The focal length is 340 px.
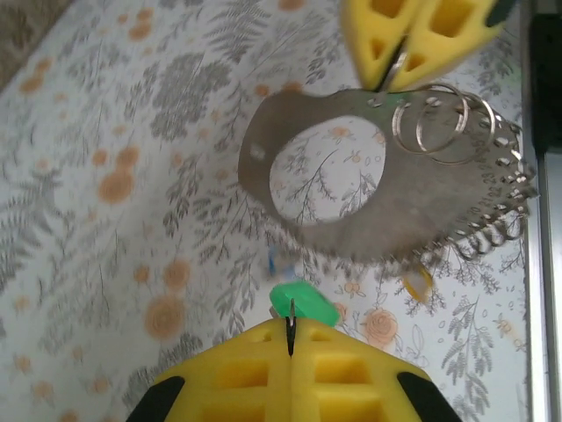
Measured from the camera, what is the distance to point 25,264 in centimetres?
37.4

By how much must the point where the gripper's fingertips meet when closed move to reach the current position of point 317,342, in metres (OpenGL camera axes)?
(0.006, 0.005, 0.017)

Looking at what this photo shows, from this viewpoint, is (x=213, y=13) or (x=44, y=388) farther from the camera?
(x=213, y=13)

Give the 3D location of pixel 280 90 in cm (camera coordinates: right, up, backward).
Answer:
(-0.4, 15.2, -43.0)

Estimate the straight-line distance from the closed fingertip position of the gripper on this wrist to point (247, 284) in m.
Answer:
0.239

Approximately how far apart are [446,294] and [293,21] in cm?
41.3

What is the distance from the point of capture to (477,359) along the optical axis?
0.894 feet

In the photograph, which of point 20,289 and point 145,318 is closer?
point 145,318

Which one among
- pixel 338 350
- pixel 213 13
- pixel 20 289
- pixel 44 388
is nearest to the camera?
pixel 338 350

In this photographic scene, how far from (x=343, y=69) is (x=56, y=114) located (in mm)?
399

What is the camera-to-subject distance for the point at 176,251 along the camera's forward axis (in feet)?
1.160

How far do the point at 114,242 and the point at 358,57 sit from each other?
1.116 feet

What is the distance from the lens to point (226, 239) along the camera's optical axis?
1.152 feet

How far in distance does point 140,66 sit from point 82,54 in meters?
0.115

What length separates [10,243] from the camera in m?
0.389

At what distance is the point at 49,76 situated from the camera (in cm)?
51.4

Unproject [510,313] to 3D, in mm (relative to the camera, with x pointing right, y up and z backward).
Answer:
(190, -85, -283)

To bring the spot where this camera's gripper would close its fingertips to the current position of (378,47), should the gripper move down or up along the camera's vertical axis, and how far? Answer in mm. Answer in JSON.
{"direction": "up", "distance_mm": 88}

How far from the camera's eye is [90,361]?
316 millimetres

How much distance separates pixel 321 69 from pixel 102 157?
0.983 ft

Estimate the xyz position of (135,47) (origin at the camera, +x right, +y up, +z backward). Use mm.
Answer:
(-225, 248, -514)

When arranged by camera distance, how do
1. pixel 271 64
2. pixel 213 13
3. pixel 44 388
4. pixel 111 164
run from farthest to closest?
1. pixel 213 13
2. pixel 271 64
3. pixel 111 164
4. pixel 44 388

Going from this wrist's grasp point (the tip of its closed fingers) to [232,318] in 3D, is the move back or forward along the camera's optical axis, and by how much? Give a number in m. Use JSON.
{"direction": "forward", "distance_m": 0.222}

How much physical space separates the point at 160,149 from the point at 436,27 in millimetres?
369

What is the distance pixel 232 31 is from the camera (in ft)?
1.633

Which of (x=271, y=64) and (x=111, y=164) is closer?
(x=111, y=164)

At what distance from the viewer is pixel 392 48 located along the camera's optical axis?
0.109 metres
